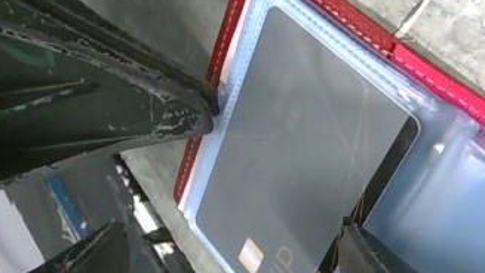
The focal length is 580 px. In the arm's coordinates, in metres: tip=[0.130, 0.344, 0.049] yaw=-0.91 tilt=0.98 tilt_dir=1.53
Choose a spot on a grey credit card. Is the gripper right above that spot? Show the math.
Grey credit card: at (313, 146)
Where the gripper would land: (300, 214)
Offset right in the picture ~ 0.005 m
Offset up in the picture ~ 0.021 m
Picture right, in the arm's axes = (cos(yaw), sin(yaw)) = (cos(-0.91), sin(-0.91)) = (0.614, -0.790)
Picture up, in the arm's axes = (-sin(yaw), cos(yaw)) = (0.790, 0.614)
Move = offset right * picture right + offset up * picture up = 0.005 * (0.614, -0.790) + 0.021 * (0.790, 0.614) = (0.020, 0.009) m
New position = tip + move = (0.130, 0.344) + (0.020, 0.009) = (0.150, 0.353) m
Distance to move = sqrt(0.020**2 + 0.009**2) = 0.022 m
Lined up (within 0.02 m)? 0.022 >= 0.02, so no
